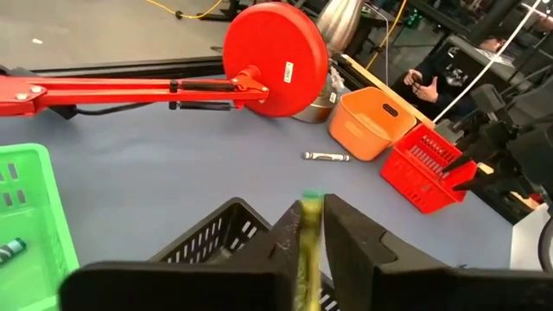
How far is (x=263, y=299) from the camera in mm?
36

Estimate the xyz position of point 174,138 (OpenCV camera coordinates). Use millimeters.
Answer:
(-118, -23, 317)

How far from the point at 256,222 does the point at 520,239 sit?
43.7 cm

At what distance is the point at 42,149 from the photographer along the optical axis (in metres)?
0.187

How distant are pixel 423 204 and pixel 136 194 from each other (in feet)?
1.184

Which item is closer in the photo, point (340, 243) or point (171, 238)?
point (340, 243)

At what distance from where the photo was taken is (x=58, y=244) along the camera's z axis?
0.166m

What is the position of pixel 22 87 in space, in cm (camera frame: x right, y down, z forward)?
(-20.5, -5.7, 22.1)

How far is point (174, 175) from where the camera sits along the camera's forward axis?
283 millimetres

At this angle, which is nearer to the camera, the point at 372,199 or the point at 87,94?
the point at 87,94

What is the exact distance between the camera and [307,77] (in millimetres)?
339

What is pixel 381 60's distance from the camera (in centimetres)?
254.5

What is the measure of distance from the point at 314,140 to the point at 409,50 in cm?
336.8

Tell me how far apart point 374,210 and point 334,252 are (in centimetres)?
30.0

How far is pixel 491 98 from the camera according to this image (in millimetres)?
317

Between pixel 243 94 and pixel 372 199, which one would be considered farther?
pixel 372 199

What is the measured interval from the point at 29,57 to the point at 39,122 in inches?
62.05

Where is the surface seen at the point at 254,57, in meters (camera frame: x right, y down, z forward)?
(-0.031, -0.129, 0.357)

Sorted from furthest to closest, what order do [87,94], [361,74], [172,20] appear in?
[172,20]
[361,74]
[87,94]

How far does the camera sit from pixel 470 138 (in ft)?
1.752

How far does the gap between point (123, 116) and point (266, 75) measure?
0.176 meters

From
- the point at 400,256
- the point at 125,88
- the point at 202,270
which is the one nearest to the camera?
the point at 202,270

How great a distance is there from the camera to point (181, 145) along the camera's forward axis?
31.4cm
